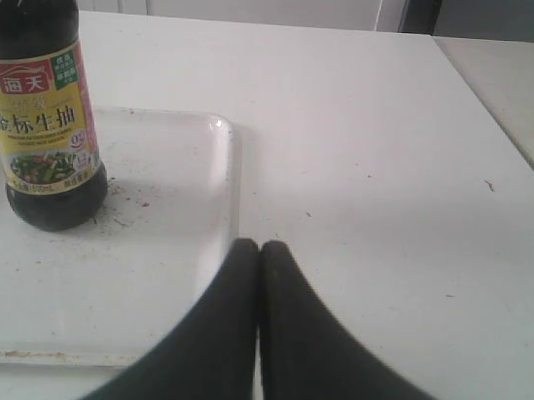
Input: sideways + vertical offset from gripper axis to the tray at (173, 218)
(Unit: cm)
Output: Left 6.1 cm, down 10.3 cm
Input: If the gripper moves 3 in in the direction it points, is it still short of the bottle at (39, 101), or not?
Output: Yep
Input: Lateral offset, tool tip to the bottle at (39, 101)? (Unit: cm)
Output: Left 12.9 cm
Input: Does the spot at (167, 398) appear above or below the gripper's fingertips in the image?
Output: Below
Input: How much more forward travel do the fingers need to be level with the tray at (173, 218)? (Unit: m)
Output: Roughly 0.217 m
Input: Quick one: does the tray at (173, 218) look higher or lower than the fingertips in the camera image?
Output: Higher
